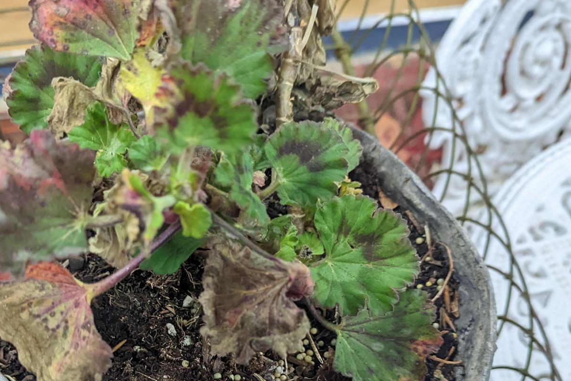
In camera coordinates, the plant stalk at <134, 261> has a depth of 45.4 cm.
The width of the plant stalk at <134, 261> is 0.5 cm.
